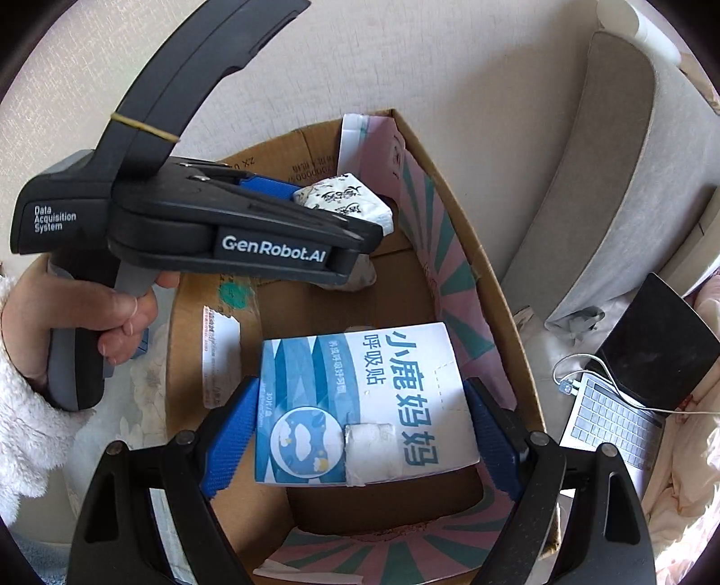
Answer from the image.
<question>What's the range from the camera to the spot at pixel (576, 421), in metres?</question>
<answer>0.312 m</answer>
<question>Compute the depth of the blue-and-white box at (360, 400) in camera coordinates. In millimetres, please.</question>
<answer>101 mm</answer>
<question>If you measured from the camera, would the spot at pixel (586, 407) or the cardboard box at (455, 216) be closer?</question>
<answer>the cardboard box at (455, 216)</answer>
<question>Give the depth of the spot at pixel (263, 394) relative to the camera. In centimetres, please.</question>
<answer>10.6 cm</answer>
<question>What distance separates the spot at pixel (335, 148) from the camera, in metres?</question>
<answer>0.222 m</answer>
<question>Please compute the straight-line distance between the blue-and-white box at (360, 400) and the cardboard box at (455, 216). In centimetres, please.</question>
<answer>10.5 cm</answer>
